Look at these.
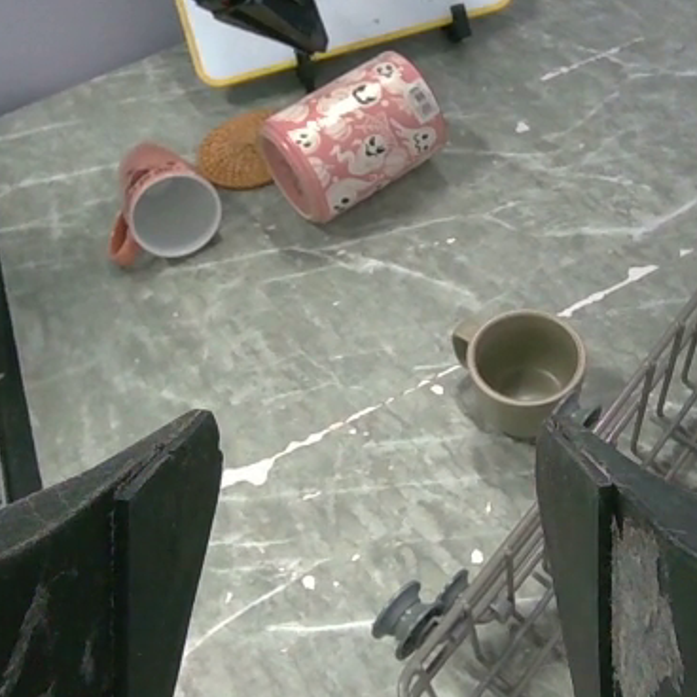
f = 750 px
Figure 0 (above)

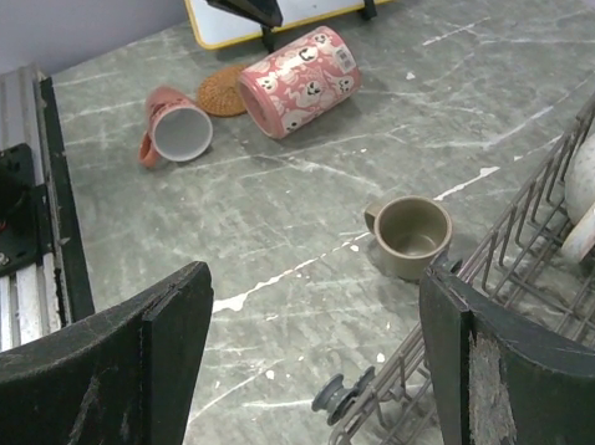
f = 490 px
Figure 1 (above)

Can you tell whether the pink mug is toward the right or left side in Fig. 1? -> Left
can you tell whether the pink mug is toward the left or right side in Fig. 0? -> Left
